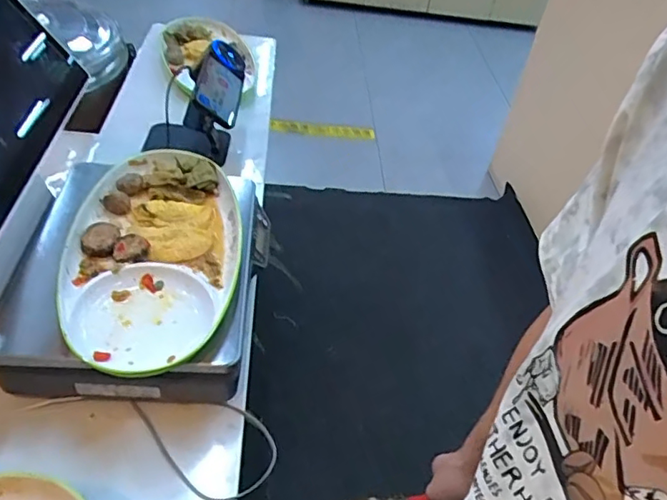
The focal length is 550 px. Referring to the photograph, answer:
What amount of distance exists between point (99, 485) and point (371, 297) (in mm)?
1257

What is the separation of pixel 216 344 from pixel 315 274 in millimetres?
1042

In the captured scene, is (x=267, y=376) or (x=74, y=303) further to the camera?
(x=267, y=376)

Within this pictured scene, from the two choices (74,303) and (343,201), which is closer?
(74,303)

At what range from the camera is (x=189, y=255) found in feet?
2.234

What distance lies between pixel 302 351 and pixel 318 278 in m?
0.223

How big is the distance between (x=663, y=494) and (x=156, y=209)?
63.6 cm

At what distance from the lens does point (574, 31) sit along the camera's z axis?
1892 mm

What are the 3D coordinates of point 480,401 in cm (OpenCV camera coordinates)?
(47.6, 49.1, 176.2)

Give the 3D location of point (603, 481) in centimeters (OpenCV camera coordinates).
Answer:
(11.0, 9.4, 21.9)

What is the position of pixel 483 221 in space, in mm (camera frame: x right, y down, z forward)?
(553, -106, 2005)

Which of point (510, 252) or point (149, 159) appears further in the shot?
point (510, 252)

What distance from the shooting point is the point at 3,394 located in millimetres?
611

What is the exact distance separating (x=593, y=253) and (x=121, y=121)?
0.963 metres

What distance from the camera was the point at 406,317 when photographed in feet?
5.990

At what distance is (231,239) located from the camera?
27.53 inches

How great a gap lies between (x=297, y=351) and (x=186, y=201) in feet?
3.224

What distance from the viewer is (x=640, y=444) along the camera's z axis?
0.204 metres

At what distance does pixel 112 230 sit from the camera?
676mm

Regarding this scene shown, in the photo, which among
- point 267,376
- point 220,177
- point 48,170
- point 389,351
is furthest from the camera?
point 389,351

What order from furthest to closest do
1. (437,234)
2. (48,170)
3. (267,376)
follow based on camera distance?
1. (437,234)
2. (267,376)
3. (48,170)

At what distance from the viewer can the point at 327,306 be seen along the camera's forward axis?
1.700 meters

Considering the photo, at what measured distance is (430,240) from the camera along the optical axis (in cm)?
193.7
